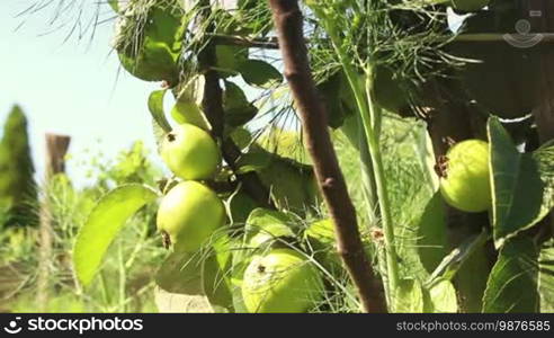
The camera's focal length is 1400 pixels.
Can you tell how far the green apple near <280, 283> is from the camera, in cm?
98.4 cm.

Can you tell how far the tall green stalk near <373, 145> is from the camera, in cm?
95.0 cm.

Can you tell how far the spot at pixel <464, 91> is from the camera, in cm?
111.8 cm.

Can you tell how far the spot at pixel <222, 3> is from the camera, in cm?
110.7 cm.

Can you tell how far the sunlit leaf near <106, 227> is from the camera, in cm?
115.6 cm.

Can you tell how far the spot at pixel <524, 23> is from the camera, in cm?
109.3 cm.

